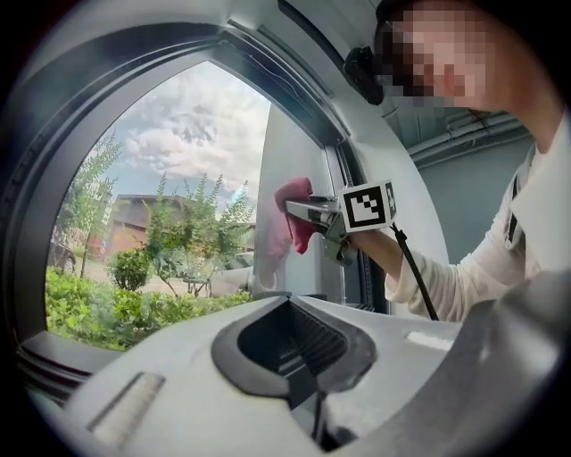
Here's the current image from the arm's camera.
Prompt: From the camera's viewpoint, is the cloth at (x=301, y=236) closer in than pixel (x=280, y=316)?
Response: no

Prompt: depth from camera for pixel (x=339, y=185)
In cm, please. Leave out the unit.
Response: 53.6

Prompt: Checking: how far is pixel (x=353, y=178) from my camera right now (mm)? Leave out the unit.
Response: 522

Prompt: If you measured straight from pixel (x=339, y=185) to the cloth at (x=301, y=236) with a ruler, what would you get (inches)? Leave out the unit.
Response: 14.7

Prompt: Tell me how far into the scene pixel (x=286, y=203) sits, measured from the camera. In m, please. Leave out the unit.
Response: 0.266

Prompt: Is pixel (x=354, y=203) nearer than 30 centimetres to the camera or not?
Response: yes

